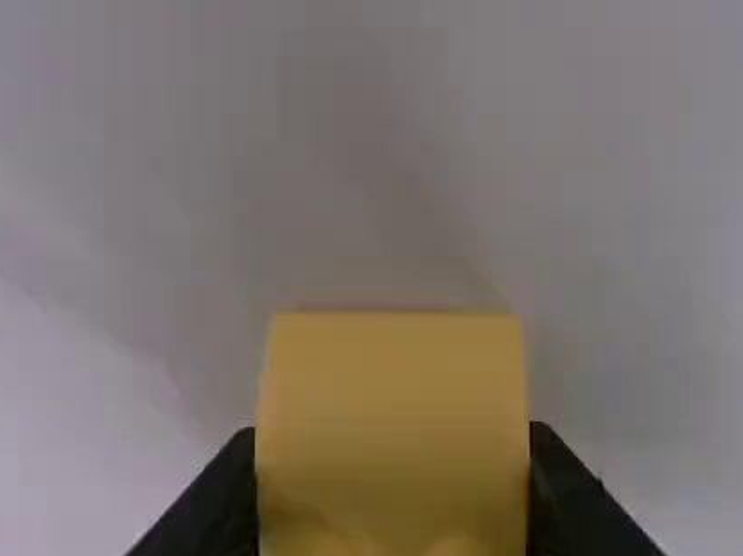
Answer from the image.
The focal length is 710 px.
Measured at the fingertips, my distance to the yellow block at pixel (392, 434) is 0.7 inches.
